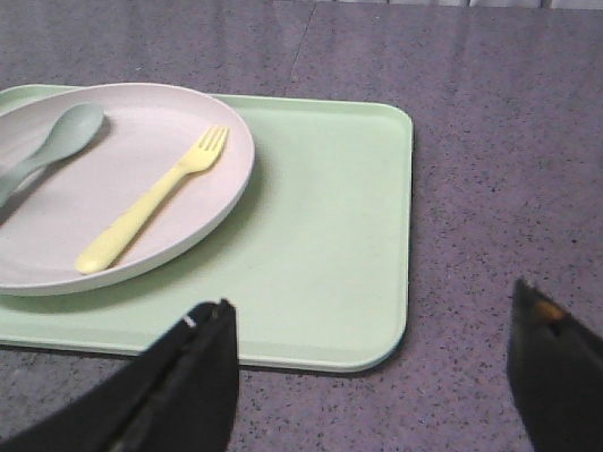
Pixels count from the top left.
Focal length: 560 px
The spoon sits 41.0 cm from the gripper's fingertips.
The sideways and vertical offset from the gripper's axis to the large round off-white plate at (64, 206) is 21.5 cm left and 8.4 cm down.
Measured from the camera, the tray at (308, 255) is 36.8 cm away.
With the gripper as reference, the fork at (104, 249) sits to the left.
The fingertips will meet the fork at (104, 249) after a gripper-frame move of 16.6 cm left, 9.3 cm down and 22.1 cm forward.
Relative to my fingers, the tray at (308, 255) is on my left.
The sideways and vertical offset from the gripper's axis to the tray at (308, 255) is 3.8 cm left and 10.2 cm down.
